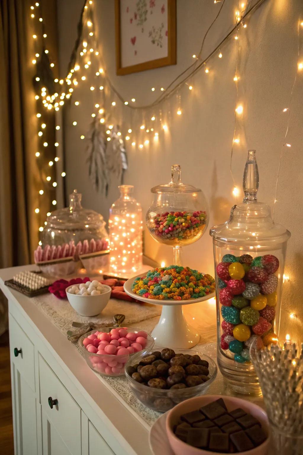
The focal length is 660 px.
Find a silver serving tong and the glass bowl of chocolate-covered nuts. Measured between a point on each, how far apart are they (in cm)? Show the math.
Silver serving tong: pixel (91, 327), depth: about 138.1 cm
Glass bowl of chocolate-covered nuts: pixel (169, 376), depth: about 108.4 cm
Difference in the image plane: about 16.0 cm
Depth difference = 138.1 - 108.4 = 29.7 cm
Straight-line distance = sqrt(difference in the image plane^2 + depth difference^2) = sqrt(16.0^2 + 29.7^2) = 33.7 cm
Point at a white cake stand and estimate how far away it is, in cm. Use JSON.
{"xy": [171, 320], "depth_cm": 132.5}
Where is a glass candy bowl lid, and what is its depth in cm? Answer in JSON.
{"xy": [250, 215], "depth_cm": 118.6}
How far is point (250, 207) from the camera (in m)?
1.187
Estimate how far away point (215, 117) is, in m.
1.468
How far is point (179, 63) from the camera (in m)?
1.581
